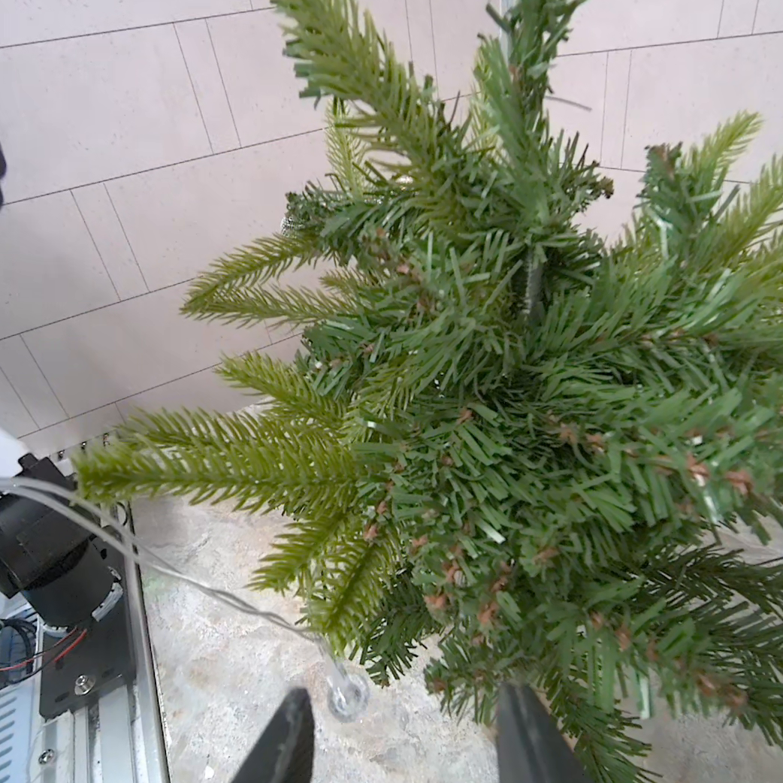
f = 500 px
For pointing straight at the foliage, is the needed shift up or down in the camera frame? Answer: Up.
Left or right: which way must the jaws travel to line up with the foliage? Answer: Right.
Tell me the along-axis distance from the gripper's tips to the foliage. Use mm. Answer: 87 mm.
